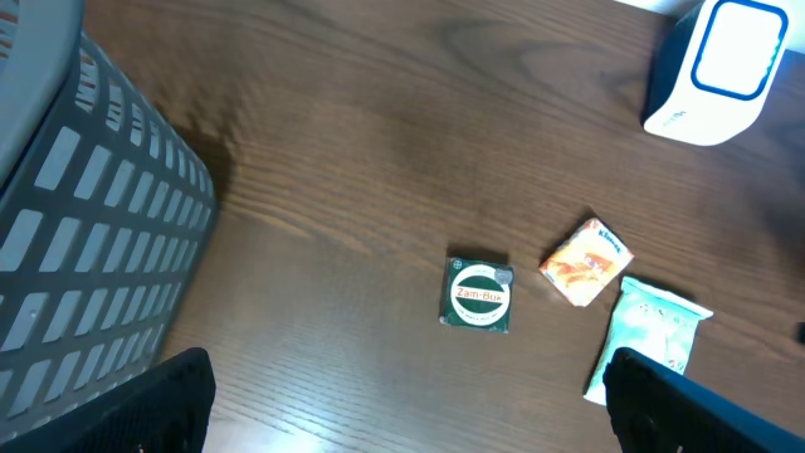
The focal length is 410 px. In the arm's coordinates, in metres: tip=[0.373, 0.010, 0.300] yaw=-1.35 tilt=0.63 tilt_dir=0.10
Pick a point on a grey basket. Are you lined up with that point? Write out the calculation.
Grey basket: pixel (110, 206)
Going straight down, the gripper lands at: (375, 314)
Error right in the picture ≈ -0.144 m
Error up in the picture ≈ 0.062 m
Picture right, in the arm's axes = (cos(yaw), sin(yaw)) = (cos(-1.35), sin(-1.35)) = (0.219, -0.976)
Picture up, in the arm's axes = (-sin(yaw), cos(yaw)) = (0.976, 0.219)
Move = error right × picture right + error up × picture up = -0.144 × (0.219, -0.976) + 0.062 × (0.976, 0.219) = (0.029, 0.154) m
Target = tip + move = (0.373, 0.010) + (0.029, 0.154) = (0.402, 0.164) m
Distance to move = √(0.029² + 0.154²) = 0.157 m
Lined up (within 0.02 m)? 0.157 ≥ 0.02, so no
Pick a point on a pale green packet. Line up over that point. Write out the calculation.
Pale green packet: pixel (655, 316)
Going straight down, the gripper lands at: (375, 314)
Error right in the picture ≈ 0.268 m
Error up in the picture ≈ 0.000 m
Picture right, in the arm's axes = (cos(yaw), sin(yaw)) = (cos(-1.35), sin(-1.35)) = (0.219, -0.976)
Picture up, in the arm's axes = (-sin(yaw), cos(yaw)) = (0.976, 0.219)
Move = error right × picture right + error up × picture up = 0.268 × (0.219, -0.976) + 0.000 × (0.976, 0.219) = (0.059, -0.262) m
Target = tip + move = (0.373, 0.010) + (0.059, -0.262) = (0.432, -0.252) m
Distance to move = √(0.059² + (-0.262)²) = 0.269 m
Already lined up (within 0.02 m)? 0.269 ≥ 0.02, so no
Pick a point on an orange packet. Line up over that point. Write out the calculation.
Orange packet: pixel (591, 258)
Going straight down, the gripper lands at: (375, 314)
Error right in the picture ≈ 0.205 m
Error up in the picture ≈ 0.055 m
Picture right, in the arm's axes = (cos(yaw), sin(yaw)) = (cos(-1.35), sin(-1.35)) = (0.219, -0.976)
Picture up, in the arm's axes = (-sin(yaw), cos(yaw)) = (0.976, 0.219)
Move = error right × picture right + error up × picture up = 0.205 × (0.219, -0.976) + 0.055 × (0.976, 0.219) = (0.099, -0.188) m
Target = tip + move = (0.373, 0.010) + (0.099, -0.188) = (0.472, -0.178) m
Distance to move = √(0.099² + (-0.188)²) = 0.212 m
Already lined up (within 0.02 m)? 0.212 ≥ 0.02, so no
